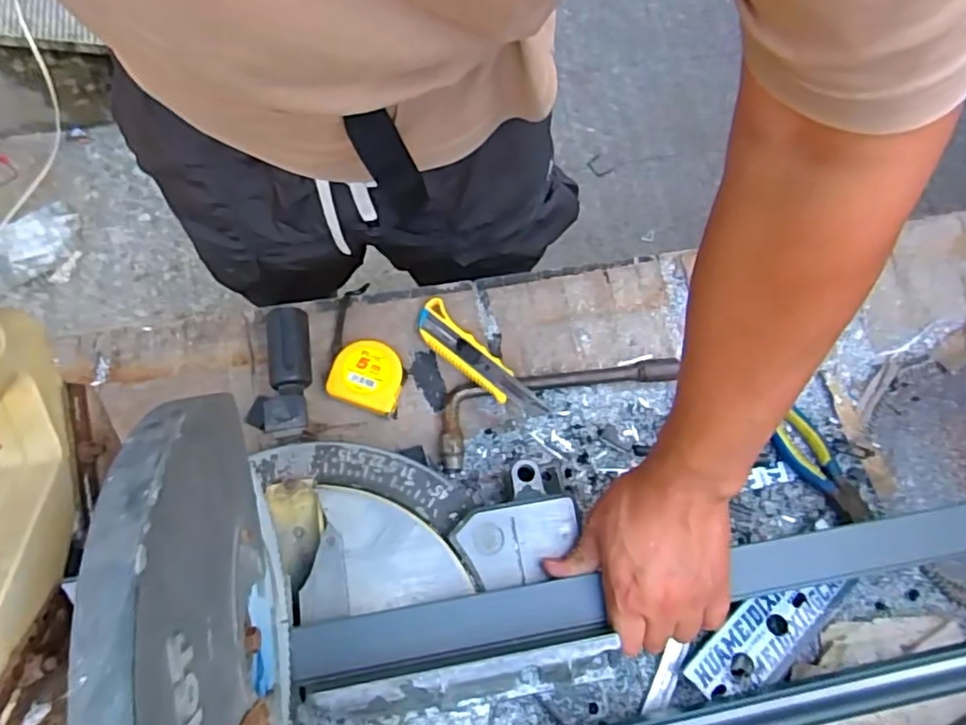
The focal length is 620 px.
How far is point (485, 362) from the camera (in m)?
0.614
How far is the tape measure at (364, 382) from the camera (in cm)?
61.4
